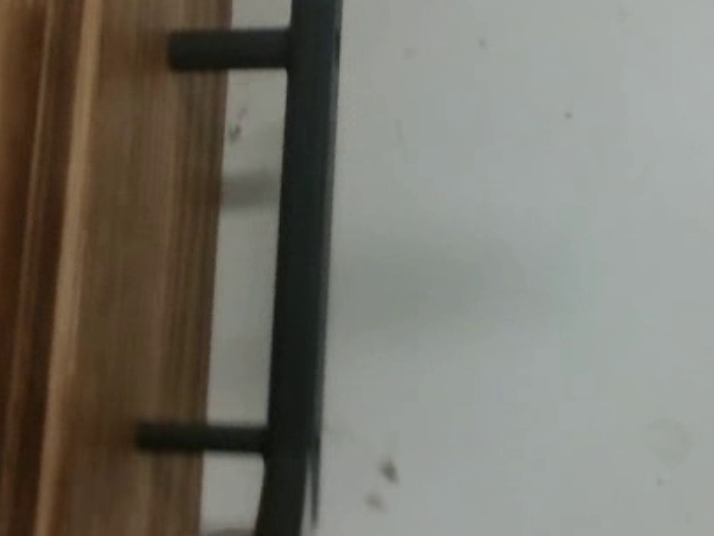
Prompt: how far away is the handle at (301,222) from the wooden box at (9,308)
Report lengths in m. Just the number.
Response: 0.095

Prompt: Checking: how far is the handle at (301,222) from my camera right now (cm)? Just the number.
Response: 32.5

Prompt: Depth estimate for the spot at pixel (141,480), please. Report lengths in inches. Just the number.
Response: 12.3

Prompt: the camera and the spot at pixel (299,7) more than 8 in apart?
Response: yes

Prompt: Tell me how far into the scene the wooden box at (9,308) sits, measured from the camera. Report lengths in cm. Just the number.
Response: 26.5

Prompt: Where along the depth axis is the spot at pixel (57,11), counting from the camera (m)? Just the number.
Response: 0.287

